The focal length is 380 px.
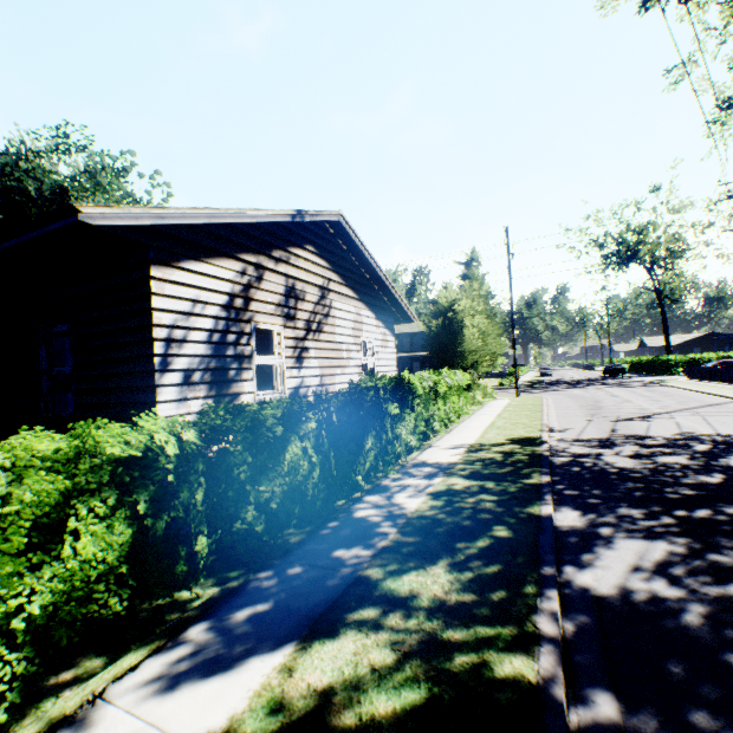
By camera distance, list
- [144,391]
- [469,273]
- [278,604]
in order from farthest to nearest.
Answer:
[469,273] > [144,391] > [278,604]

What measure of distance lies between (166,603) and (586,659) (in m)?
4.24

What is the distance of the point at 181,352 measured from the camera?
19.8ft

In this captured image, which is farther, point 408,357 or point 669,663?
point 408,357

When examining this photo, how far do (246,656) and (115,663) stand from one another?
112 cm

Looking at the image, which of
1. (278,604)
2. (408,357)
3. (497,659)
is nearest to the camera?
(497,659)

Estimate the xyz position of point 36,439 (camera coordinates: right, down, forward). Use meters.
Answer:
(-2.81, 0.62, 3.22)

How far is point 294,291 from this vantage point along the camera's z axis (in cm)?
895

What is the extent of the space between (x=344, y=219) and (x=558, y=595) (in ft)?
30.5

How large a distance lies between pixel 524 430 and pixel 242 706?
482 inches

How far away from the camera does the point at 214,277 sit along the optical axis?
6744 mm

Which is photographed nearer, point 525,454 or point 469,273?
point 525,454

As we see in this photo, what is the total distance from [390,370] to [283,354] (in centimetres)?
652

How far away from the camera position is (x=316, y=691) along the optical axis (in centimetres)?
285

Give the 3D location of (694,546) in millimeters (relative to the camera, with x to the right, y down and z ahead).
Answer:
(4210, 2311, 4865)

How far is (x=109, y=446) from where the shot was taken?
3711mm

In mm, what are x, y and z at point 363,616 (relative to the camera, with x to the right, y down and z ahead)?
(-29, 2424, 3679)

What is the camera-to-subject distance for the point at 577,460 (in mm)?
9377

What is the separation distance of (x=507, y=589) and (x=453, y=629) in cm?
90

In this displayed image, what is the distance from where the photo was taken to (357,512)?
6427 mm

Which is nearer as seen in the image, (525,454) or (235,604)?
(235,604)

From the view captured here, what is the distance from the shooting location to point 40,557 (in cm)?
314

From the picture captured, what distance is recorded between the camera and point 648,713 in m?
2.64
